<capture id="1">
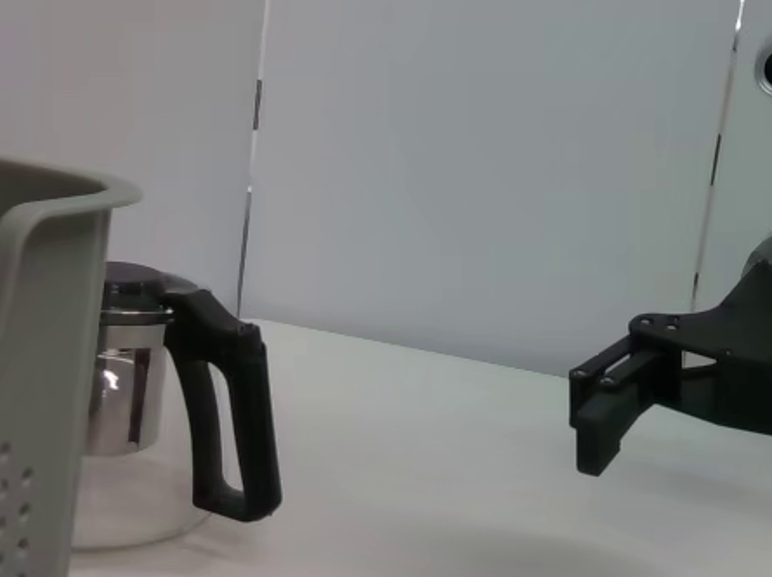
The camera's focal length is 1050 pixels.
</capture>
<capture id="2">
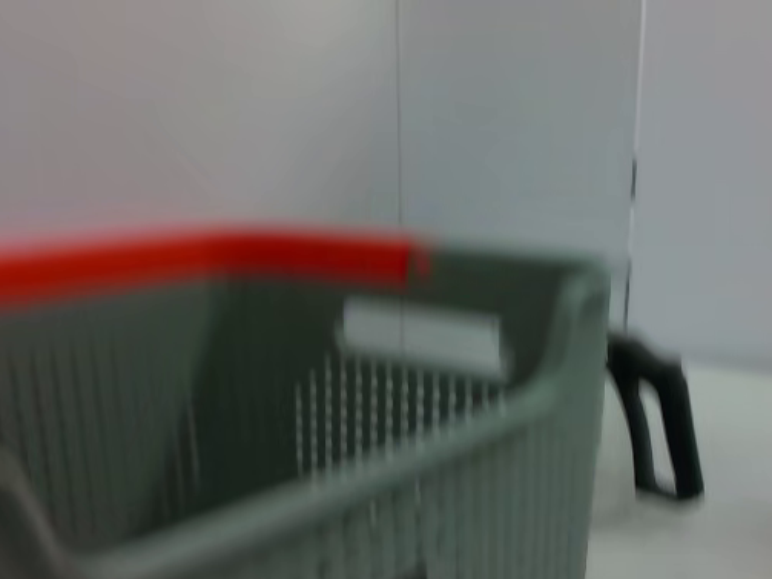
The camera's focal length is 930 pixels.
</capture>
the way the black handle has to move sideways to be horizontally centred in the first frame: right.
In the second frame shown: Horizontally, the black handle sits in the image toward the right.
